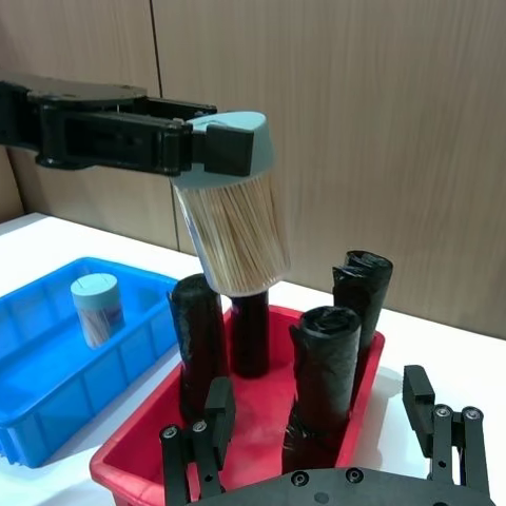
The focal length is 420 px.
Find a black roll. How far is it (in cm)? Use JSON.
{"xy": [195, 303], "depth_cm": 32.8}
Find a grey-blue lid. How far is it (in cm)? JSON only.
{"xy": [94, 290], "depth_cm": 47.1}
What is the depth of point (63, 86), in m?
0.173
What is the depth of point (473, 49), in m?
0.444
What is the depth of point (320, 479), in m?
0.111
